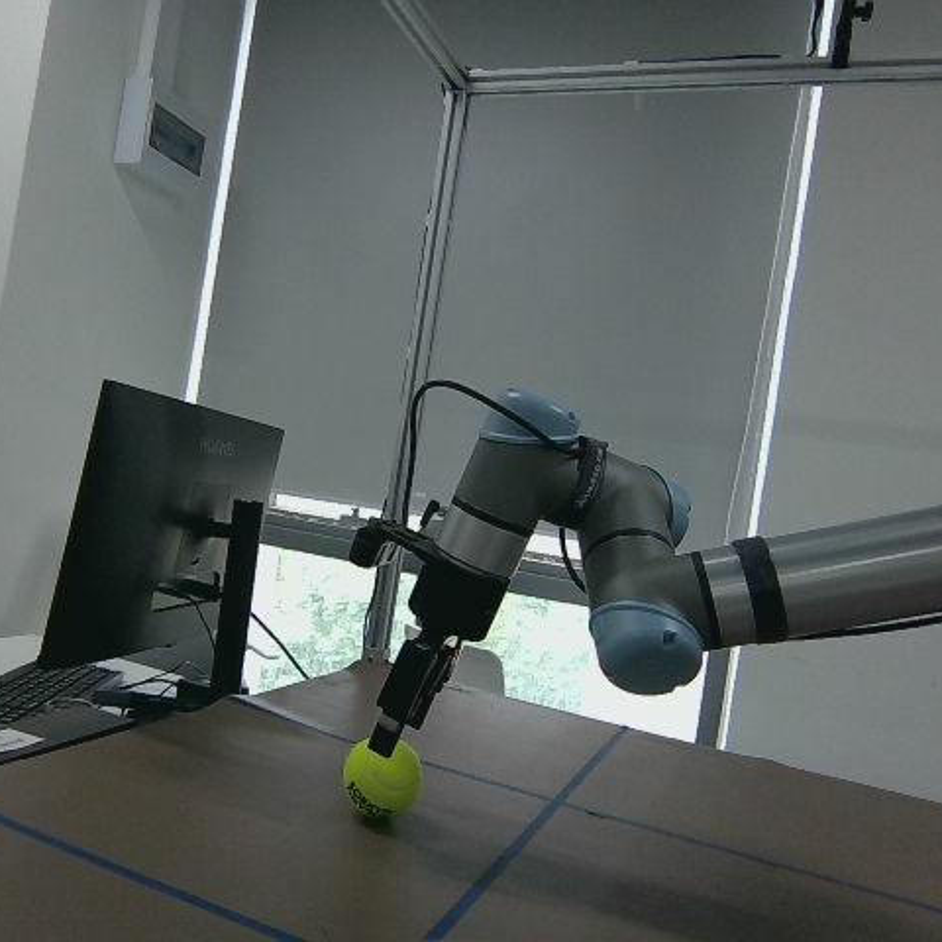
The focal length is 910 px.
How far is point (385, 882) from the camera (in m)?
0.659
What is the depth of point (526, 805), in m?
0.867
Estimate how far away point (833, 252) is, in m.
2.175
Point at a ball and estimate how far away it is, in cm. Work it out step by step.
Location: (381, 785)
Edges: (342, 780), (420, 780)
Apparent size = 420 - 342 = 78 px
True size: about 6.6 cm
Depth = focal length * true size / apparent size = 910 * 6.6 / 78 = 77.0 cm
